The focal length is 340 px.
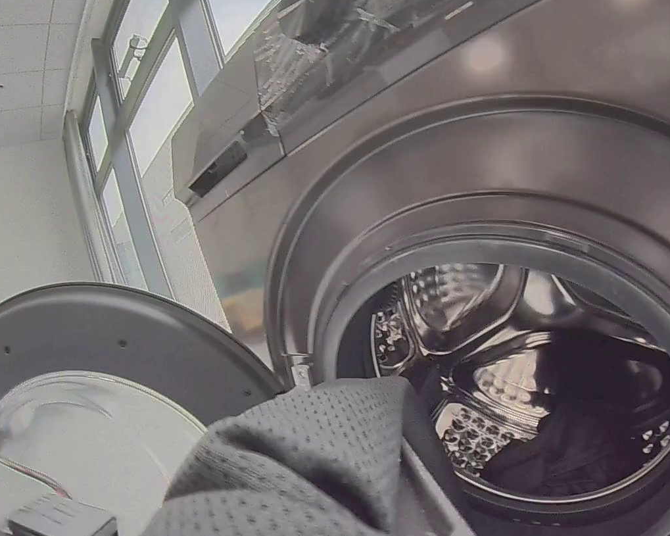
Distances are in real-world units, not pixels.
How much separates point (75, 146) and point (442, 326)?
4.18 meters

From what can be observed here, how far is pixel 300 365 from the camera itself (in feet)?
1.14

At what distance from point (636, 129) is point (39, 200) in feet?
14.68

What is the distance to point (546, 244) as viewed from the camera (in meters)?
0.16

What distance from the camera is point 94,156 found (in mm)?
3085

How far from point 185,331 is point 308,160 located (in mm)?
196

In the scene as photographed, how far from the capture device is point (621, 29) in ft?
0.32

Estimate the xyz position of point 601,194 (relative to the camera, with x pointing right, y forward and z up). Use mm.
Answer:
(129, 136, 33)

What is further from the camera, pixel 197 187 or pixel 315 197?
pixel 197 187

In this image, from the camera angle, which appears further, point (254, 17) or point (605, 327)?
point (254, 17)

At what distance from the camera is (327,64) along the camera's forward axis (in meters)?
0.20

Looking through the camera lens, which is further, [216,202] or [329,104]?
[216,202]

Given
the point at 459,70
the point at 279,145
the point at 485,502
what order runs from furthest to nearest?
1. the point at 485,502
2. the point at 279,145
3. the point at 459,70

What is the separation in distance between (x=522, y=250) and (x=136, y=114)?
2.75m

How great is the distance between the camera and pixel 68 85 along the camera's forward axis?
8.407 ft

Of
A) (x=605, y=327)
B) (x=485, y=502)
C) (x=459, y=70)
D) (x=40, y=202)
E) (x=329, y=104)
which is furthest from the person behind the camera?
(x=40, y=202)

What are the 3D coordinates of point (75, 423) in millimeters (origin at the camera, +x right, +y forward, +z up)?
(-235, 255, -146)

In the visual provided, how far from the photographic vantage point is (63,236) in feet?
10.16

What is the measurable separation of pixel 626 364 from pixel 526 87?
0.45m

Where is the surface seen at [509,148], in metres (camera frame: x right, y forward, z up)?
(0.090, 0.157, 0.060)

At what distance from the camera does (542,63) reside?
0.13m

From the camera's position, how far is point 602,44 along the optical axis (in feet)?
0.34

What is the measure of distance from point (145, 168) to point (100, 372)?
2368mm
